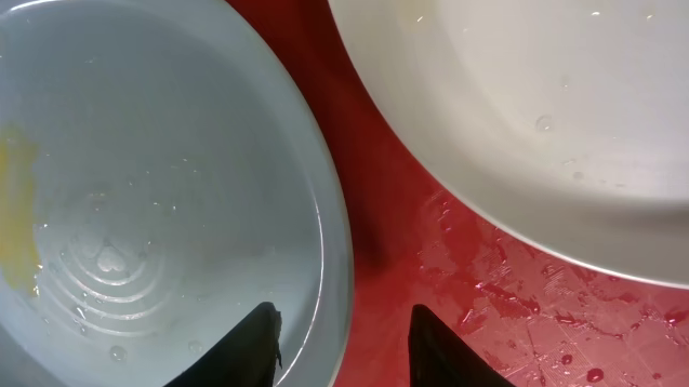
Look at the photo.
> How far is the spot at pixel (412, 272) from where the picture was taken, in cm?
Its depth is about 11.4 centimetres.
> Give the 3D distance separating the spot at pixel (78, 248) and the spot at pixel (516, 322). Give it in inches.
The distance is about 6.1 inches.
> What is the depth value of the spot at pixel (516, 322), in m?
Approximately 0.111 metres.
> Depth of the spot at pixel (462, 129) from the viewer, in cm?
Roughly 9.7 centimetres.
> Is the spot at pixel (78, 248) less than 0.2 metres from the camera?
Yes.
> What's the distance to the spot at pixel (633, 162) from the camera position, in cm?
I'd say 9.7 centimetres.
